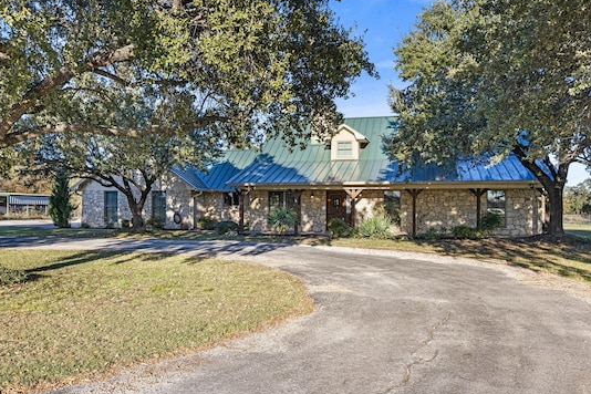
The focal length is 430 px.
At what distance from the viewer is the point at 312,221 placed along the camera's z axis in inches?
898

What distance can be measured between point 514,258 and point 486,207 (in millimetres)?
7453

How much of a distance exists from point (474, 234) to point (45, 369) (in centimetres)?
1852

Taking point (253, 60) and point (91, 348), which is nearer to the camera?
point (91, 348)

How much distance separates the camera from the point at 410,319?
6.24 meters

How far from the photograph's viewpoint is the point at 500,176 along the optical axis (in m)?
18.9

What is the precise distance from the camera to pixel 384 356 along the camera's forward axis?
465 centimetres

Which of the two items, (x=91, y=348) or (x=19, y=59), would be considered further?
(x=19, y=59)

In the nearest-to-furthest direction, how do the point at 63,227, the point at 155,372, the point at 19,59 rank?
the point at 155,372 < the point at 19,59 < the point at 63,227

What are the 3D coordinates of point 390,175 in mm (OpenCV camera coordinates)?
(4484, -1014, 20393)

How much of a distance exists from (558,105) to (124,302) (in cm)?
896

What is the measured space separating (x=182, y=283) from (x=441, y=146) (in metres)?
10.6

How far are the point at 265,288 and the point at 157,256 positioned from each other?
6.13 m

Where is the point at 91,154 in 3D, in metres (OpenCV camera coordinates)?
(-9.80, -2.04, 20.55)

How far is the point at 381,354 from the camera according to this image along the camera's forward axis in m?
4.72

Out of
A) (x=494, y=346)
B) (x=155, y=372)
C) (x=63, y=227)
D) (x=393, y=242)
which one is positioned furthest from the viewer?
(x=63, y=227)

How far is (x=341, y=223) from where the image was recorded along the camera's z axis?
20.5 meters

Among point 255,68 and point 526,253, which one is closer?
point 255,68

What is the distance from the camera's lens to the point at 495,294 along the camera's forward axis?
8.08m

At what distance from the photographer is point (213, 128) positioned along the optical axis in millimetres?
10701

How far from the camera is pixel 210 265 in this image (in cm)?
1160

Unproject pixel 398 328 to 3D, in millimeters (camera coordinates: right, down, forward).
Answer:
(1405, 1784, 5776)

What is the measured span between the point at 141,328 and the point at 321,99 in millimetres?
6443
